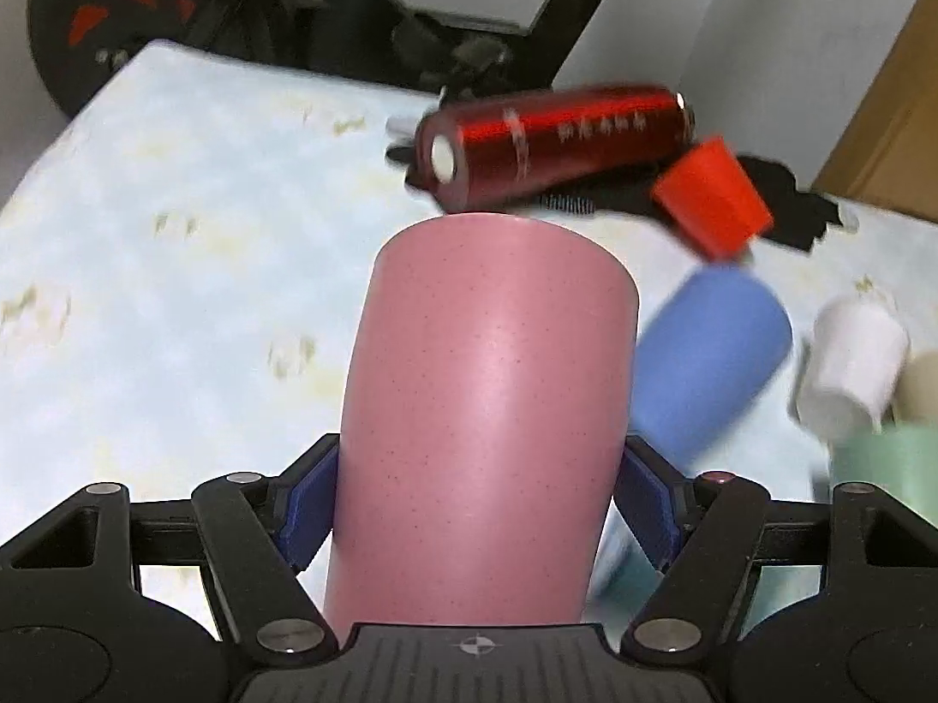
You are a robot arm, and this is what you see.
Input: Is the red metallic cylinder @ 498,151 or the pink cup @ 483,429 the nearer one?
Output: the pink cup
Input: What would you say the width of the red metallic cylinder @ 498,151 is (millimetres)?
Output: ~56 millimetres
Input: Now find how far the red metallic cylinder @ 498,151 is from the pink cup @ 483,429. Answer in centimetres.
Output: ~25.1 centimetres
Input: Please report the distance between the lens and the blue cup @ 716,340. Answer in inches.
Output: ~10.7 inches
